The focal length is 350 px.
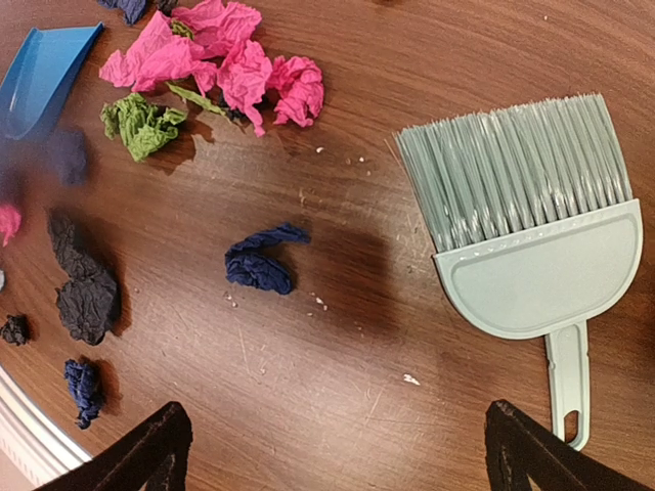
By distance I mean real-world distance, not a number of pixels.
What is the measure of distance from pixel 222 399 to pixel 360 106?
0.177 m

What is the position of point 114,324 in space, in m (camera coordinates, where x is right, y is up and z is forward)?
(-0.142, -0.053, 0.191)

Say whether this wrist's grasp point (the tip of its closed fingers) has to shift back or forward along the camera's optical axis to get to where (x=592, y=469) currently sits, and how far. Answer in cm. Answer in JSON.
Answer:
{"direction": "back", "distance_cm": 4.7}

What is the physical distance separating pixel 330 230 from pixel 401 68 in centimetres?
9.5

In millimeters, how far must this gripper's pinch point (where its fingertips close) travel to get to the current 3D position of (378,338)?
76

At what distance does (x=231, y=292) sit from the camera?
178 mm

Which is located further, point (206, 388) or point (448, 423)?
point (206, 388)

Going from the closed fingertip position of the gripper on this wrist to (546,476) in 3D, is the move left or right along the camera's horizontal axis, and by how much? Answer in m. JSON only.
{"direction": "right", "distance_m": 0.044}

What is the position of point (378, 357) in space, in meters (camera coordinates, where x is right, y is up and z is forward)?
(0.022, -0.056, 0.165)

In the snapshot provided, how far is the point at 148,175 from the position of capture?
188 millimetres

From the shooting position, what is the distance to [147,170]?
7.41 inches

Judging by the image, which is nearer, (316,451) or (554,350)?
(554,350)

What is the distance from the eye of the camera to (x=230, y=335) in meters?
0.177

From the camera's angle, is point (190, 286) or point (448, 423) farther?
point (190, 286)

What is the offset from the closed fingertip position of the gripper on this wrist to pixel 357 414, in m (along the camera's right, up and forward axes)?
(0.011, -0.035, 0.074)

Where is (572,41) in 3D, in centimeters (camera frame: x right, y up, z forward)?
(14.4, 12.1, 14.9)

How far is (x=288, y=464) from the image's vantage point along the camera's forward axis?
0.561 ft

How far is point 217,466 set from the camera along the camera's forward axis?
0.584 feet

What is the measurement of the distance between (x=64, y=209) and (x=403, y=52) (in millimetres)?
250

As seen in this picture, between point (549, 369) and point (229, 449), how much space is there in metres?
0.186

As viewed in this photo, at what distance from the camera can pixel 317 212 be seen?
17.1 centimetres

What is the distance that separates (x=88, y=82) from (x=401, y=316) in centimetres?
27.6

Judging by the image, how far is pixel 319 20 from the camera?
6.82 inches

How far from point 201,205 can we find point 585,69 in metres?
0.238

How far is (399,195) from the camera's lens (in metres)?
0.165
